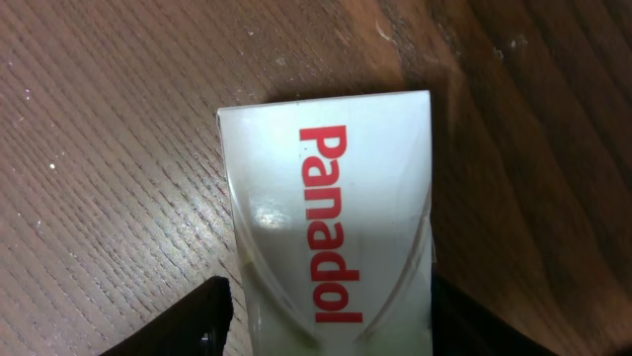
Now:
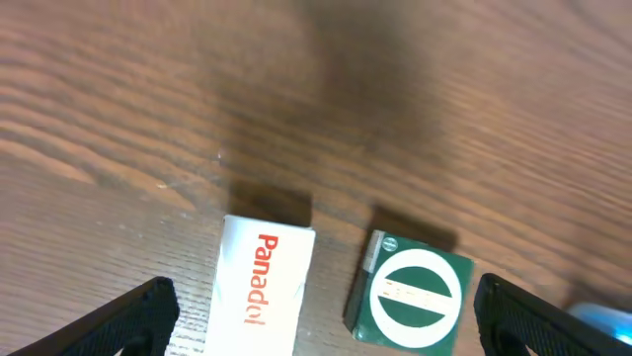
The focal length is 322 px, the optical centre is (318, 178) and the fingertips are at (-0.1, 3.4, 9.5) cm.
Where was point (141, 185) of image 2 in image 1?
[354, 10]
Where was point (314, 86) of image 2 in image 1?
out of view
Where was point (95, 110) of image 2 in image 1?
out of view
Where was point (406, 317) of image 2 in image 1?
out of view
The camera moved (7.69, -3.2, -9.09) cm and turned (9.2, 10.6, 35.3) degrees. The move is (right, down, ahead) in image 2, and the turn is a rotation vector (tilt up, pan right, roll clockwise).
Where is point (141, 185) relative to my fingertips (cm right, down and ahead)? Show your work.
In image 1: (354, 10)
Lens distortion: small
Without the rotation = (354, 10) rotated by (-9.2, -10.6, -35.3) degrees = (213, 92)
Parallax in y = 92 - 185 = -93 px
Pixels from centre = 92 - 178 = -86 px
Depth = (focal length * move down - pixels from centre * move ahead) / parallax = (322 * (-3.2) - (-86) * (-9.09)) / (-93) = (-1030.4 - 781.74) / (-93) = -1812.14 / (-93) = 19.5 cm
Right of the camera = (x - centre x) * depth / focal length = (141 - 318) * 19.5 / 322 = -10.7 cm
Down from the camera = (y - centre y) * depth / focal length = (185 - 178) * 19.5 / 322 = 0.4 cm
Offset = (right, down, depth) - fingertips = (-10.7, 0.4, 19.5) - (-0.1, 3.4, 9.5) = (-10.6, -3.0, 10.0) cm
Would the fingertips close on that exact spot? no
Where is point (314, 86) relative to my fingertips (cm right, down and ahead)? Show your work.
In image 1: out of view, so can't triangulate
Depth by eye ≈ 21.4 cm
Right of the camera = (x - centre x) * depth / focal length = (314 - 318) * 21.4 / 322 = -0.3 cm
Down from the camera = (y - centre y) * depth / focal length = (86 - 178) * 21.4 / 322 = -6.1 cm
Offset = (right, down, depth) - fingertips = (-0.3, -6.1, 21.4) - (-0.1, 3.4, 9.5) = (-0.2, -9.5, 11.9) cm
Would the fingertips close on that exact spot? no
